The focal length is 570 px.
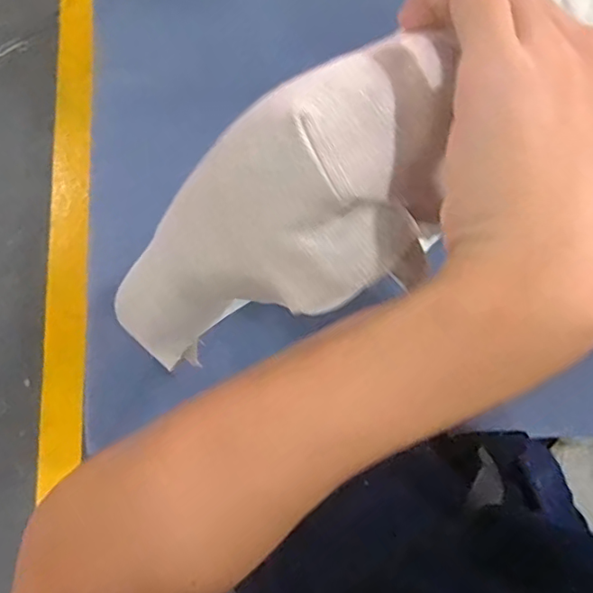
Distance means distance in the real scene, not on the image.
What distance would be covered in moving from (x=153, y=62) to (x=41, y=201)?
0.94 m

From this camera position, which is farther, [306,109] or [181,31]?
[181,31]

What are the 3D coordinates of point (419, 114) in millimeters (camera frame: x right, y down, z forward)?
(48, -72, 222)

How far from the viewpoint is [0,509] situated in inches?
56.63

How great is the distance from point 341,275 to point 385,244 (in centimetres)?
2.2

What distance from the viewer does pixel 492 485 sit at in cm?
50.1

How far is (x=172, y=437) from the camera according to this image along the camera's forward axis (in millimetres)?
240

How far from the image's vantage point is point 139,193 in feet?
2.52

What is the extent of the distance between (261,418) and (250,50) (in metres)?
0.74

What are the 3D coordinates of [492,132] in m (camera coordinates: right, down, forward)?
(0.063, -0.053, 0.185)

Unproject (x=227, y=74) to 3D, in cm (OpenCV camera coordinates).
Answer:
(-10.6, -33.8, 82.8)

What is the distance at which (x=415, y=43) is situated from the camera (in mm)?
236

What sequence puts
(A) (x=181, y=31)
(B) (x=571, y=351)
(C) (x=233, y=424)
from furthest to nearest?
(A) (x=181, y=31) > (C) (x=233, y=424) > (B) (x=571, y=351)

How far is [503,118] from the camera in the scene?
18.4 centimetres

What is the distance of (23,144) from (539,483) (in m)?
1.60

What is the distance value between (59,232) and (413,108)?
149.5 centimetres

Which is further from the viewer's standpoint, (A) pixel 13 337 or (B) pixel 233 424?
(A) pixel 13 337

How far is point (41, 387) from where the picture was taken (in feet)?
4.82

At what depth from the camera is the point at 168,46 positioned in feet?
2.60

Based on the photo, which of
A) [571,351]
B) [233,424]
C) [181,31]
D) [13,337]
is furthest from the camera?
[13,337]

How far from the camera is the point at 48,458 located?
1.43 metres

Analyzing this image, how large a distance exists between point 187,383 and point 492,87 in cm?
56.4

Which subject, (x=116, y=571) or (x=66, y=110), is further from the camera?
(x=66, y=110)
